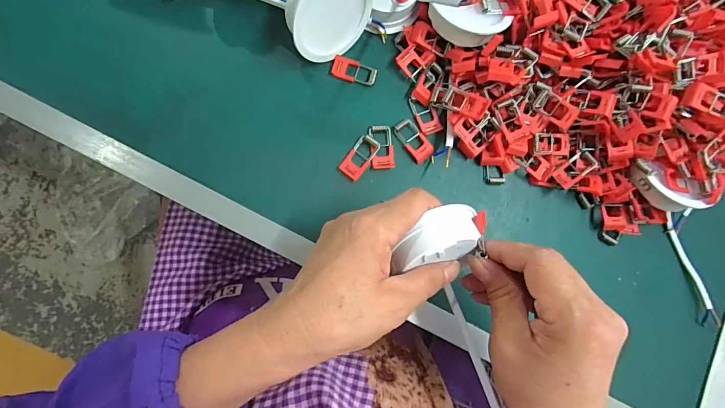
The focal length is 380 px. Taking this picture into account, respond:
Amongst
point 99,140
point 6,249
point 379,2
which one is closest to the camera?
point 99,140

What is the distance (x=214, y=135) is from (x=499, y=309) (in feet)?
0.794

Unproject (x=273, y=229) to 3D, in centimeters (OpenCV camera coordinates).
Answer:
(-6.8, 2.0, 29.4)

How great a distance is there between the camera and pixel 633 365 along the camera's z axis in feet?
1.108

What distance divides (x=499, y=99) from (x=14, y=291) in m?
1.208

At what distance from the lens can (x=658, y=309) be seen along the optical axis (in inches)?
13.28

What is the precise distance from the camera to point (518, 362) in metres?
0.207

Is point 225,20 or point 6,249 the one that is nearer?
point 225,20

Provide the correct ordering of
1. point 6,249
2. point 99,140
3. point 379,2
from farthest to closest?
point 6,249 → point 379,2 → point 99,140

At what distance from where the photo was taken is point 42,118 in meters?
0.281

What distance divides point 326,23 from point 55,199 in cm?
103.1

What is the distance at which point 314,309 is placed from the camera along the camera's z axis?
202mm

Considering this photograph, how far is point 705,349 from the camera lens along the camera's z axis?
1.084 feet

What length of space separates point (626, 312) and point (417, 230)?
23.6 cm

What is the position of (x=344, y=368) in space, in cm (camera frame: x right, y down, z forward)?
(-1.4, 13.2, 30.7)

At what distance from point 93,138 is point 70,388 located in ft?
0.560

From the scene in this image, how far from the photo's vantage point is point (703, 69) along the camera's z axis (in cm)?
29.5

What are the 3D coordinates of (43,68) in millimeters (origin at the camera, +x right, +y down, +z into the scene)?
(-245, -104, 293)

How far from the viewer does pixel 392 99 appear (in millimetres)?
321

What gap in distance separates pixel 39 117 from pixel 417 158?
0.938ft

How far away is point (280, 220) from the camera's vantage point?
0.296 metres
